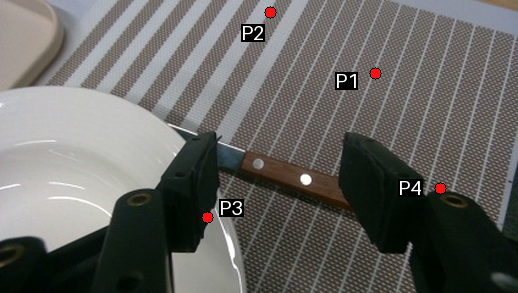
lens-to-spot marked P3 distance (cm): 8.3
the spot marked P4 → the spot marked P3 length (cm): 13.7
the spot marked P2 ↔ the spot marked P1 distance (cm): 8.8
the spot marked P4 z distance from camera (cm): 15.0
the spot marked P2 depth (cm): 19.6
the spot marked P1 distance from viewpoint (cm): 17.6
